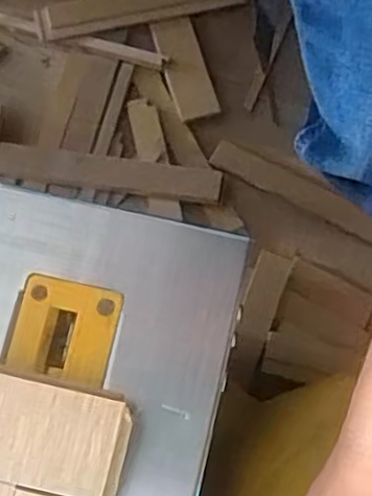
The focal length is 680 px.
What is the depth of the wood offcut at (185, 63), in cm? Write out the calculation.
Edges: (168, 20), (201, 118)
Real size ≈ 9.9 cm
Size in the image = √((201 − 168)² + (118 − 20)²) = 103 px
Distance = focal length × real size / size in the image = 680 × 9.9 / 103 = 65.4 cm
